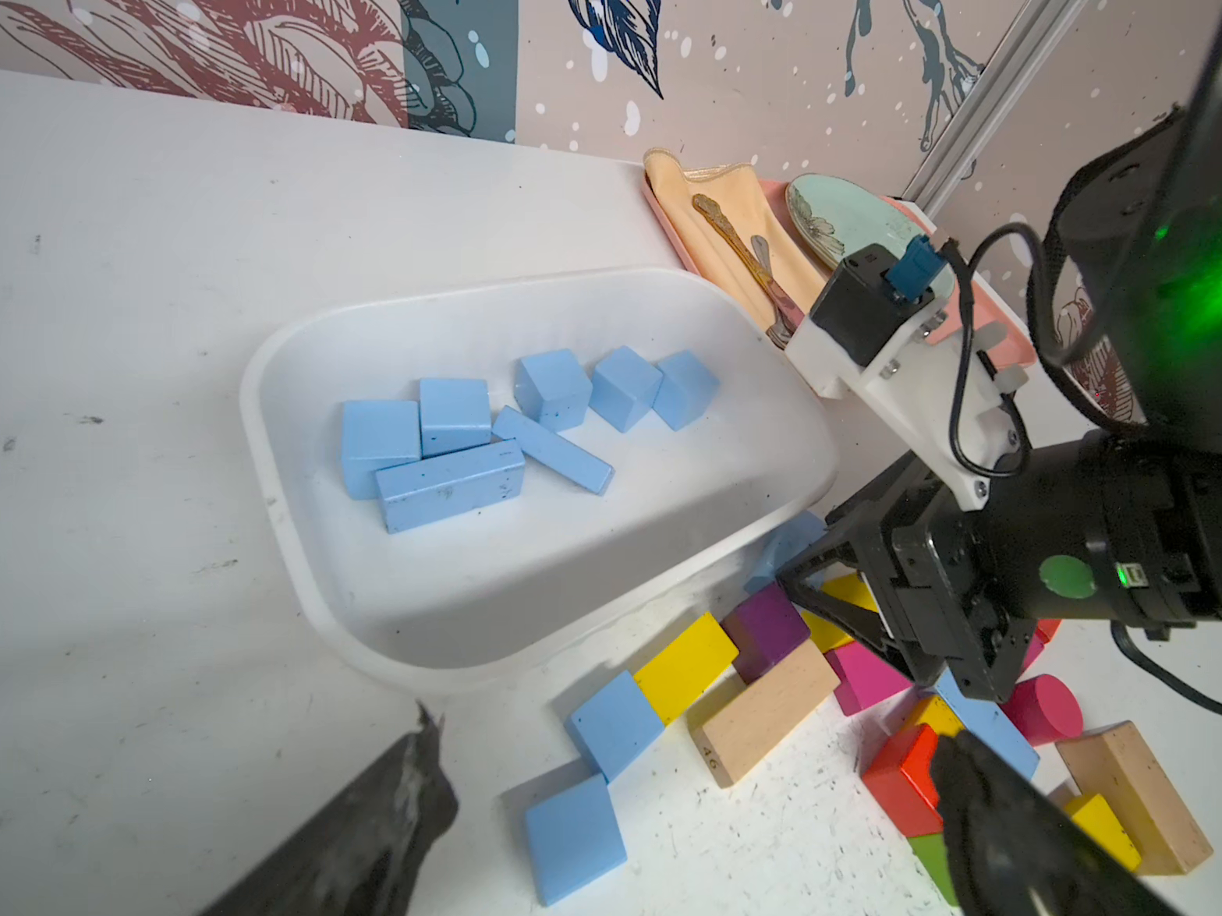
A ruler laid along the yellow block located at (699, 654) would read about 0.047 m.
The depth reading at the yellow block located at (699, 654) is 0.243 m.
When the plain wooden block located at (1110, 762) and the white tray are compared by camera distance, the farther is the plain wooden block.
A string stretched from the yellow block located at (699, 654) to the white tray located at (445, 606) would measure 0.114 m.
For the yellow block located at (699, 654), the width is 0.025 m.
